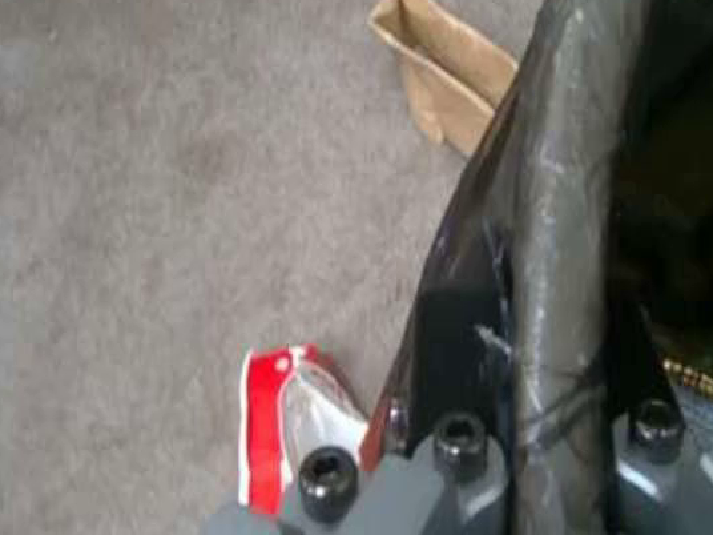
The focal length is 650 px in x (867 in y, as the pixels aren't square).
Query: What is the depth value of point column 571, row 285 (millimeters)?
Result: Maybe 103 mm.
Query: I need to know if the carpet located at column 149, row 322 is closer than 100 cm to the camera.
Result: yes
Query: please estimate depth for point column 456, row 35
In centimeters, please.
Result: 52.1 cm or so.
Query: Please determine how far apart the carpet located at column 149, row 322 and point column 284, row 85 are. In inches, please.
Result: About 8.2 in.
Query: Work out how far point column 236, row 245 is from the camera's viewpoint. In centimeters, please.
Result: That's 58.7 cm.
